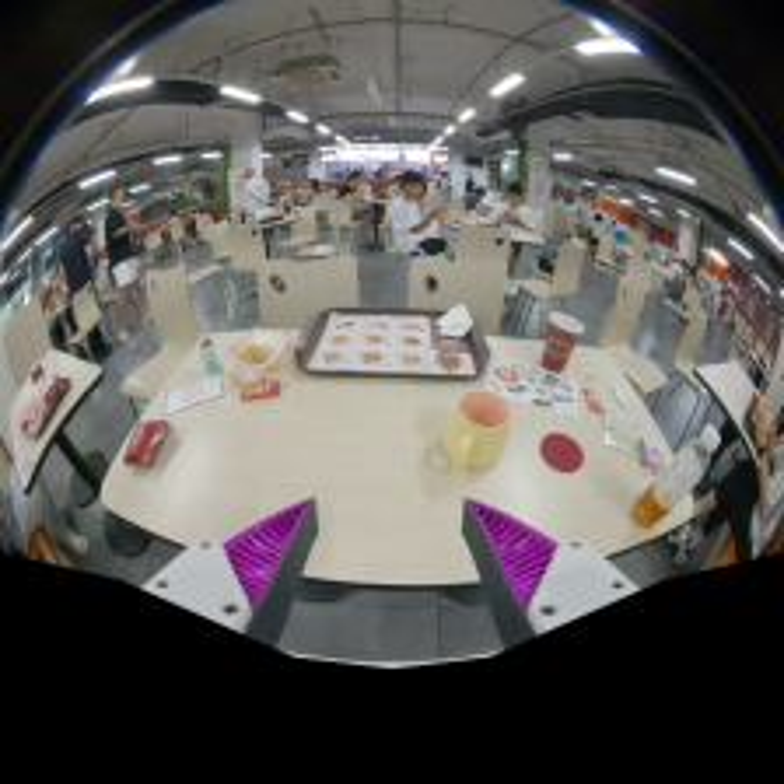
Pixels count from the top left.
Work out how far the red coaster seen at (561,453) is from the red cup seen at (565,341). I need it in millimeters. Tell me briefly.
approx 272 millimetres

Need depth of the red packet from the camera. I need it in millimeters. Tell me briefly.
Depth: 430 millimetres.

Set the gripper width for the yellow mug: how wide is it, in millimeters? Tell me briefly.
95 millimetres, roughly.

Please estimate how far the pale round table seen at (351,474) lies from the tray seen at (386,344). I need it in millimeters. Tell me briefly.
Approximately 366 millimetres.

